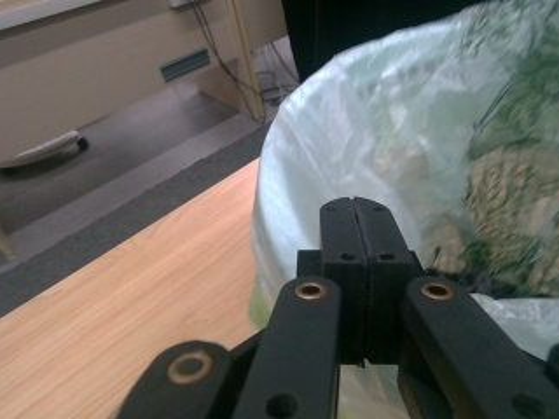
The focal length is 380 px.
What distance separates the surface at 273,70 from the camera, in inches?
I'd say 88.0 in.
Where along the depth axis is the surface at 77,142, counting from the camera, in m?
2.037 m or so.
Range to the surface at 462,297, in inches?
It's about 2.6 in away.
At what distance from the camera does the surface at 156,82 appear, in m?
Somewhere near 1.583 m.
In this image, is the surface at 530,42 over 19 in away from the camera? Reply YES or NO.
NO.
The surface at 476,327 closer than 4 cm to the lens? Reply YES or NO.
NO.
